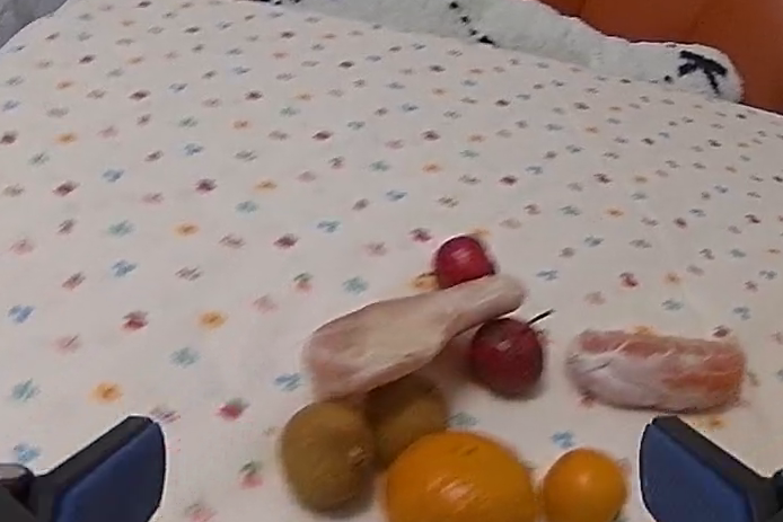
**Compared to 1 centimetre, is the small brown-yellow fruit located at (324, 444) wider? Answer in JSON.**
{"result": true}

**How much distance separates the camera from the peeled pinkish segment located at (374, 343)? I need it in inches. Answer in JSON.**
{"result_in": 9}

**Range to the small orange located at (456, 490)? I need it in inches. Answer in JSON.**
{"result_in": 8}

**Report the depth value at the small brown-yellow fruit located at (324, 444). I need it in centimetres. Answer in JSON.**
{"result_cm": 21}

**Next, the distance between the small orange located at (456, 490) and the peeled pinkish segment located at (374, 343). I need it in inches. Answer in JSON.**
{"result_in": 2}

